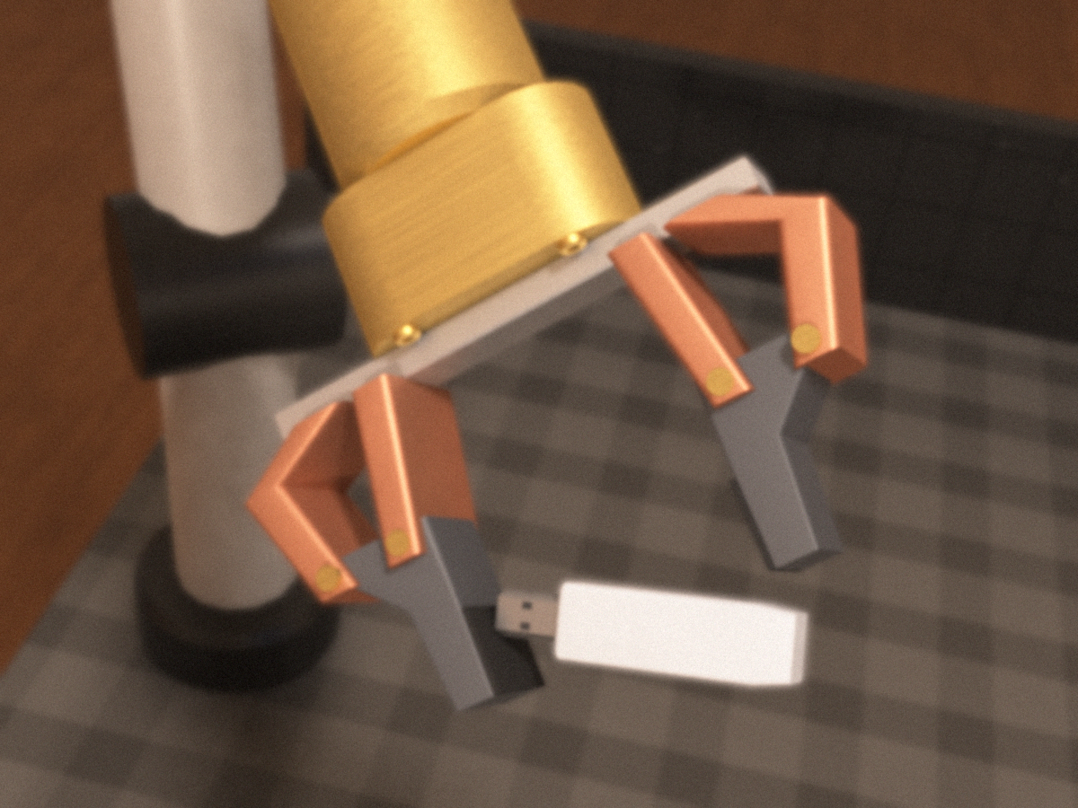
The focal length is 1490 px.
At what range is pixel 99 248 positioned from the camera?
1932mm

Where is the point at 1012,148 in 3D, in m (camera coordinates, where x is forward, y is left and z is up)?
(0.806, -0.256, 0.138)

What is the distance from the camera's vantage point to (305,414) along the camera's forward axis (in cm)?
27.2

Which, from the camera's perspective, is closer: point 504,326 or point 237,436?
point 504,326

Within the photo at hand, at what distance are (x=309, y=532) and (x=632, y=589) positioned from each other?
5.9 centimetres

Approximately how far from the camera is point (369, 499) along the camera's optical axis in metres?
0.717

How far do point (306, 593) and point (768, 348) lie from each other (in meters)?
0.416

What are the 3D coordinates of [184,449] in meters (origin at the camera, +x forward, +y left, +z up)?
(0.560, 0.133, -0.017)

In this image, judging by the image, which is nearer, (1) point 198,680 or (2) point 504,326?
(2) point 504,326

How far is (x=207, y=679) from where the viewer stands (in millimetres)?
611

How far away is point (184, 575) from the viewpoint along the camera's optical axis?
609mm

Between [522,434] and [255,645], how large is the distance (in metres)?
0.212

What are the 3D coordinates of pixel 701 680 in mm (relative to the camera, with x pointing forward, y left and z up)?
(649, -71, -121)

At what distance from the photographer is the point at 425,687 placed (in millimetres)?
632

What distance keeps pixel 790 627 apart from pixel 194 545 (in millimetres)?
398

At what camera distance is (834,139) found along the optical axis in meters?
0.826

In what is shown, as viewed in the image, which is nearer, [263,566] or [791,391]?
[791,391]

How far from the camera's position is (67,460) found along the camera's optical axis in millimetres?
1622

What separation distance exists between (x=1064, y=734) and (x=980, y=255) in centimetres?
30.8

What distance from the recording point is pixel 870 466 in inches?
30.33

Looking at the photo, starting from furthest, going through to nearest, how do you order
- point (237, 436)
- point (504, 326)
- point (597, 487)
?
point (597, 487)
point (237, 436)
point (504, 326)

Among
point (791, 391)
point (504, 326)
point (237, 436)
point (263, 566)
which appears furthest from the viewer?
point (263, 566)

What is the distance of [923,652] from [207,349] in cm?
35.5
